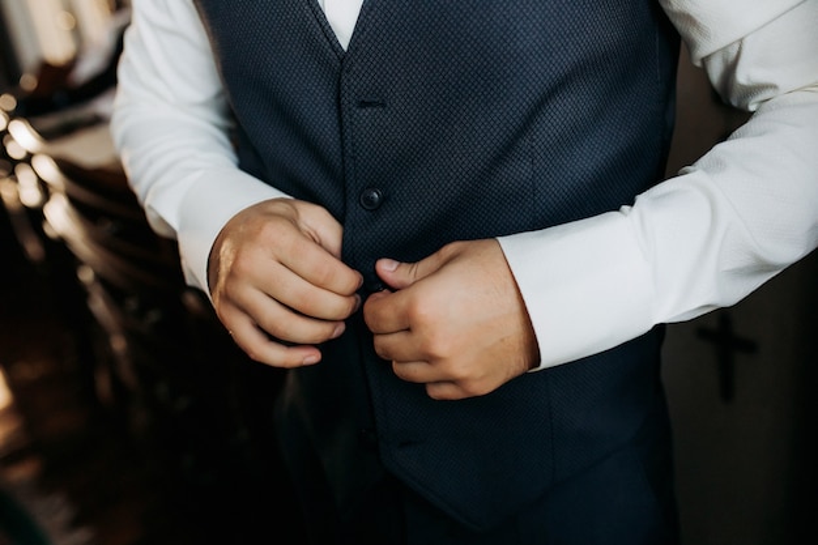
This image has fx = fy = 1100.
[INFO] the shirt cuff at x=582, y=285 depth value: 0.775 metres
[INFO] distance from camera to point x=782, y=46: 0.773 metres
[INFO] real distance point x=388, y=79 to the shirt cuff at x=582, y=285: 0.212 metres
[INFO] measured distance point x=782, y=46 to point x=450, y=435: 0.402 metres
[INFO] point x=778, y=139-to-point x=450, y=435 depth gap: 0.152 metres
